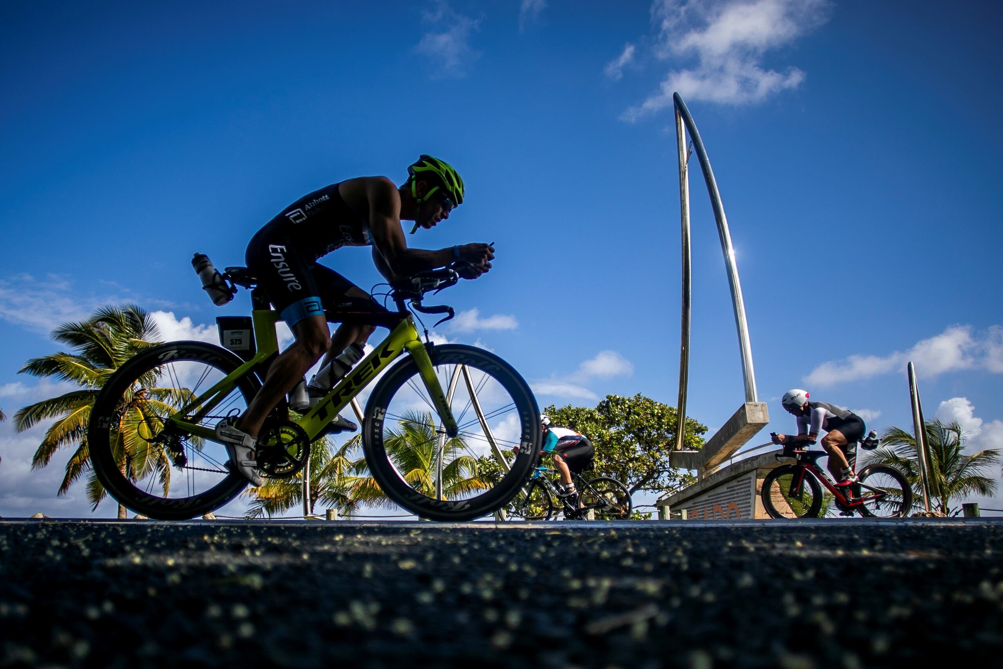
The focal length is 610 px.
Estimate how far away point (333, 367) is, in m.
3.26
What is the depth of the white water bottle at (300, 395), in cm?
320.1
